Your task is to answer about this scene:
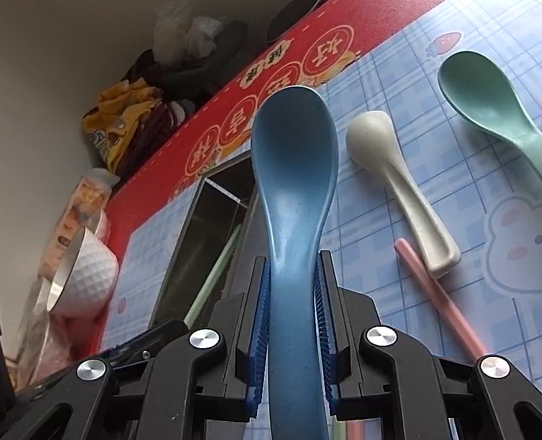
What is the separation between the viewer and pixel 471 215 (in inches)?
6.09

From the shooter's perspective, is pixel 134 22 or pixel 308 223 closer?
pixel 308 223

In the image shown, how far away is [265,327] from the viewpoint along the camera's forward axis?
4.12 inches

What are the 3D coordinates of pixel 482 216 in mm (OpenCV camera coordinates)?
(98, 1, 150)

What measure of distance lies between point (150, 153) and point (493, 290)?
2.733 ft

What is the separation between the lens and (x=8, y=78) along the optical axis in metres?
0.846

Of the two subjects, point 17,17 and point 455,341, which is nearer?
point 455,341

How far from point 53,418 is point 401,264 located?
0.162 m

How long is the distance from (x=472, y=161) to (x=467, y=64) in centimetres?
5.7

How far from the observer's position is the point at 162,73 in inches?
39.09

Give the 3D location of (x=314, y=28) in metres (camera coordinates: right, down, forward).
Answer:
(0.053, -0.238, 0.413)

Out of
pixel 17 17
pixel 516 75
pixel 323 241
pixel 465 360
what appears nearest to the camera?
pixel 465 360

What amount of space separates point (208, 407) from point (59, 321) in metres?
0.520

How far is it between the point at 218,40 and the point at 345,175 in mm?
912

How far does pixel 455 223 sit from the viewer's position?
160 millimetres

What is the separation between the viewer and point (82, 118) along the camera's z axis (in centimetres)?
102.1

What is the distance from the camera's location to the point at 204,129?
1.724ft

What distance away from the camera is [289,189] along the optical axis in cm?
13.6

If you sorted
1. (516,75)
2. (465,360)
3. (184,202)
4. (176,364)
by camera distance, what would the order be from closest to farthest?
(176,364), (465,360), (516,75), (184,202)

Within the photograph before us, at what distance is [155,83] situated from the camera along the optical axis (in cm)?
98.4

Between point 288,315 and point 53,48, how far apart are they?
1.328 metres

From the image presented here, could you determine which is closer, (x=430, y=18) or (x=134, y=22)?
(x=430, y=18)

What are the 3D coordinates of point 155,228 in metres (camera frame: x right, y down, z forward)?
(-0.154, 0.013, 0.475)
